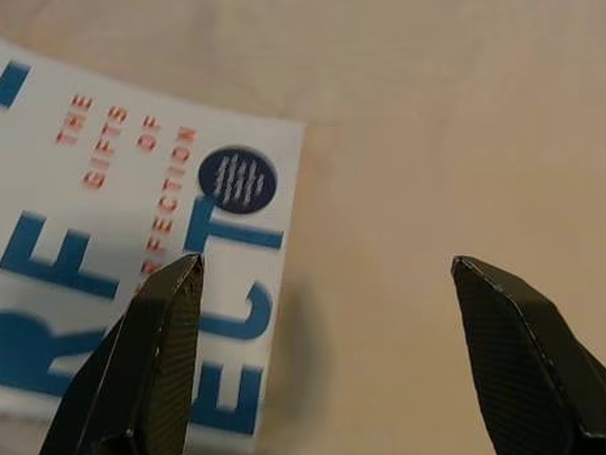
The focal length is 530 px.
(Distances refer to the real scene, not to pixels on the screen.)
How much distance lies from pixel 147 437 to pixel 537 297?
6.4 centimetres

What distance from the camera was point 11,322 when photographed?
0.162m

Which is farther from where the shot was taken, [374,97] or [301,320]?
[374,97]

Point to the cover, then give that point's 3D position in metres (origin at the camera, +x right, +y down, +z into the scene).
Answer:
(26, 235), at (-0.092, 0.003, 0.176)

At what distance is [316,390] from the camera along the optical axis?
0.629 feet

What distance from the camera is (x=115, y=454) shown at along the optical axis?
0.222 ft

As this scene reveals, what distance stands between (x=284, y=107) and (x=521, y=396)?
0.668ft

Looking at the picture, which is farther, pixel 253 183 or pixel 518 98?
pixel 518 98

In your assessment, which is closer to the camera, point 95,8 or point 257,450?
point 257,450

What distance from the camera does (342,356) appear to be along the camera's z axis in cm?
19.8

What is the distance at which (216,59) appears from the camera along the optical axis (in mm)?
281

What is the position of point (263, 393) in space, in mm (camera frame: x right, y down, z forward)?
(-14, 58, 191)

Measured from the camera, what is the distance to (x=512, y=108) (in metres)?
0.274

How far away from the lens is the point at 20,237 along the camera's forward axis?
6.89 inches

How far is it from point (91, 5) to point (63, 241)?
19.0 centimetres

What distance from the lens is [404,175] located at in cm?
24.6

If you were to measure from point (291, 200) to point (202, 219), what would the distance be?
41 mm

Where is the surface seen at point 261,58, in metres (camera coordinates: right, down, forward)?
(-0.022, -0.091, 0.283)
